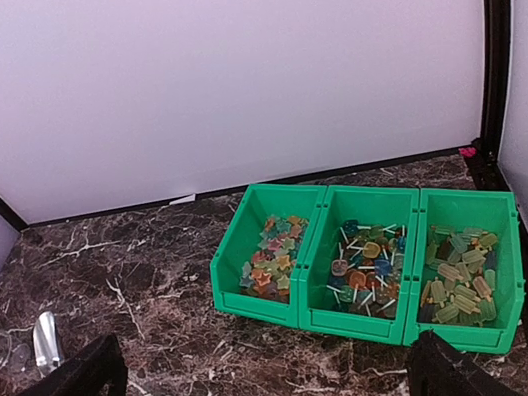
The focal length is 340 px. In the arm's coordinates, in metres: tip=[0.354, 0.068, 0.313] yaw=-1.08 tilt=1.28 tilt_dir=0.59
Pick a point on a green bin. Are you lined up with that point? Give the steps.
Green bin: at (489, 211)
Where the gripper would land, going straight down: below the picture
Offset right in the picture ~ 0.206 m
Offset up in the picture ~ 0.209 m
Picture right, in the arm's axes = (cos(yaw), sin(yaw)) = (cos(-1.08), sin(-1.08)) = (0.471, -0.882)
Picture up, in the arm's axes = (-sin(yaw), cos(yaw)) = (0.882, 0.471)
Move = offset right * picture right + offset up * picture up = 0.206 * (0.471, -0.882) + 0.209 * (0.882, 0.471) = (0.281, -0.083) m
Goal = tip + move = (0.354, 0.068) + (0.281, -0.083) = (0.635, -0.015) m
Length of the move = sqrt(0.281**2 + (-0.083)**2) = 0.293 m
Lined up (within 0.02 m)? 0.293 >= 0.02, so no
